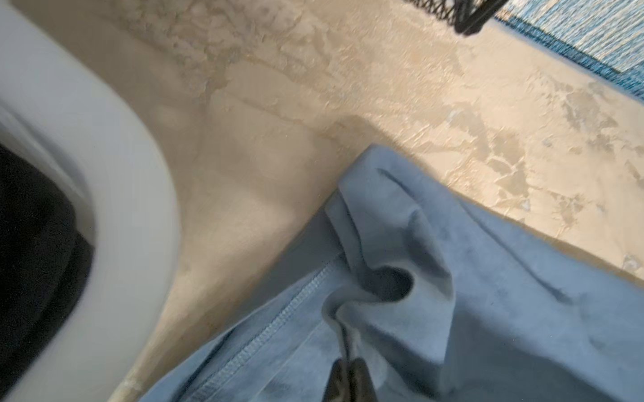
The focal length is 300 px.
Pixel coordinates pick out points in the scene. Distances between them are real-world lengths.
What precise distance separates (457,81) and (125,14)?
210 mm

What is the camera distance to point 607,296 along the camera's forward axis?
203mm

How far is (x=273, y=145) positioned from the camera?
0.179m

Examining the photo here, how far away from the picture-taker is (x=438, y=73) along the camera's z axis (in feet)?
0.690

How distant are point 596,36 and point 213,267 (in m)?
0.351

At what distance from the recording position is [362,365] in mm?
85

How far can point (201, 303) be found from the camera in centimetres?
15.9

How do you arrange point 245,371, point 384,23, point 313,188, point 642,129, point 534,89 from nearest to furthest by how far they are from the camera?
point 245,371 < point 313,188 < point 384,23 < point 534,89 < point 642,129

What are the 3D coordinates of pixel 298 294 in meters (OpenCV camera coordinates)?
(-0.012, 0.046, 0.160)

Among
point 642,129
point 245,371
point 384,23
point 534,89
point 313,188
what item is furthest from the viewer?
point 642,129

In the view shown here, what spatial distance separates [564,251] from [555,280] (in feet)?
0.094

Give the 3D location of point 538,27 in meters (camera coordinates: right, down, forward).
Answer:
(0.193, -0.144, 0.250)

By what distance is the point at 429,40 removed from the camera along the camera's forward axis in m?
0.213

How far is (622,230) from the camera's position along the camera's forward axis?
226 mm

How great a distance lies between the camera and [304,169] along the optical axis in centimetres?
18.1

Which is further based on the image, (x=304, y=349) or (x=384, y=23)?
(x=384, y=23)

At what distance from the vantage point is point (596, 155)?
23.2cm

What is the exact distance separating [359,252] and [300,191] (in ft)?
0.157

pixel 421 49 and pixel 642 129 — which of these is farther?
pixel 642 129

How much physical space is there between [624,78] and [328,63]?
308 millimetres

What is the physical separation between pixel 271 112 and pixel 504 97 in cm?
17.7

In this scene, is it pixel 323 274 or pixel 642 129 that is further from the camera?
pixel 642 129

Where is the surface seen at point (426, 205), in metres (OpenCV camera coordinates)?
(0.064, 0.003, 0.178)
